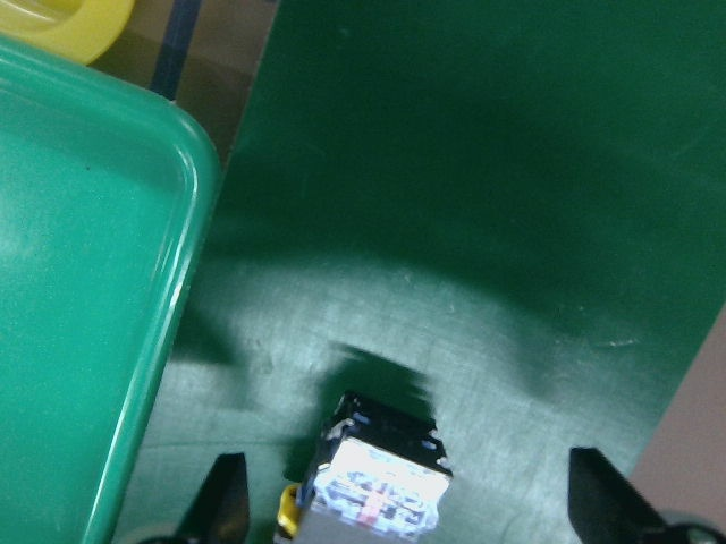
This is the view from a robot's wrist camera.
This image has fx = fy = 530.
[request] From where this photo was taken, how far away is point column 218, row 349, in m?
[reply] 0.159 meters from the camera.
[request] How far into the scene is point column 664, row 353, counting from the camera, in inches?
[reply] Somewhere near 6.3 inches.
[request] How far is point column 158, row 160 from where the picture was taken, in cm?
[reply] It's roughly 20.0 centimeters from the lens.
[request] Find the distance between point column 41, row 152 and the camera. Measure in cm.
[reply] Approximately 20.4 centimeters.
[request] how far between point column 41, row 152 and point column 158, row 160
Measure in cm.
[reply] I'd say 4.7 centimeters.
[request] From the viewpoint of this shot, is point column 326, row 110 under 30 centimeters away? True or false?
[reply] true
